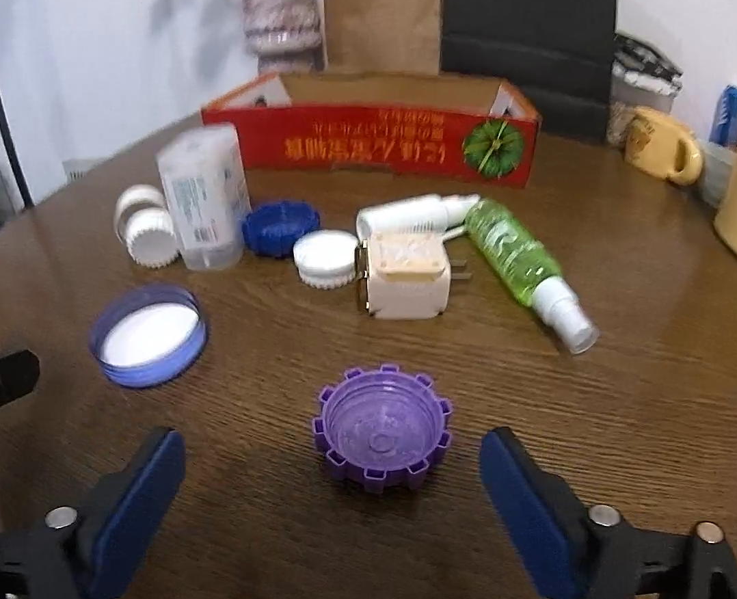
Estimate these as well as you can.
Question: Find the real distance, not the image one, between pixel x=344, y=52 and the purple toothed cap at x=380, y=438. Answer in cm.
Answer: 65.4

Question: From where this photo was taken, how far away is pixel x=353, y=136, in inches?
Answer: 14.3

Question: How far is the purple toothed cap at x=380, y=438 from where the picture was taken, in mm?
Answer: 156

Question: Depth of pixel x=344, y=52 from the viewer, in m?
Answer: 0.613

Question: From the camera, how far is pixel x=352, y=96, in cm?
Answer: 54.3

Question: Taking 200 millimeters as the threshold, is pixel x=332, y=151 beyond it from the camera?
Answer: Yes.

